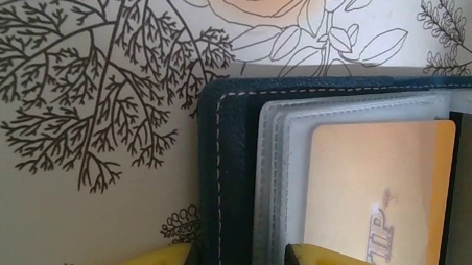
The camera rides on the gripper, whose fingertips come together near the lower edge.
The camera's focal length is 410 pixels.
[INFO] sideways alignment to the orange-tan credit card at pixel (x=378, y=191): Right by 0.035 m.
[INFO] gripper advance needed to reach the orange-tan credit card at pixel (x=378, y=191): 0.016 m.
